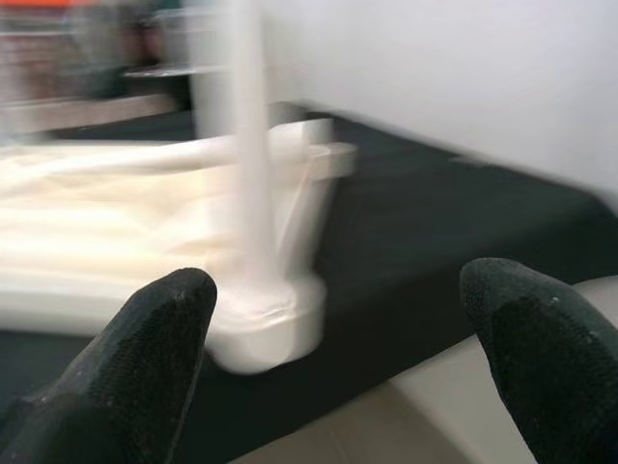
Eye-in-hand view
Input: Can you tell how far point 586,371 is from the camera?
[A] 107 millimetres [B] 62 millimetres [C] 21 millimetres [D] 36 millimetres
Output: [B]
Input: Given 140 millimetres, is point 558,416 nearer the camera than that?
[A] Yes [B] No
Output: [A]
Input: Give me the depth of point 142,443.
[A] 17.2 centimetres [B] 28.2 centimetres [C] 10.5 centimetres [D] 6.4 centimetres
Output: [D]
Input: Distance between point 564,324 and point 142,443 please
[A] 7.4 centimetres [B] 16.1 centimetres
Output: [A]
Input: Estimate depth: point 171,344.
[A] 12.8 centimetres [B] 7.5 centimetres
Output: [B]
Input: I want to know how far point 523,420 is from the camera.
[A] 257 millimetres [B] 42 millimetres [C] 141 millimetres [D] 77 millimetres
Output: [D]
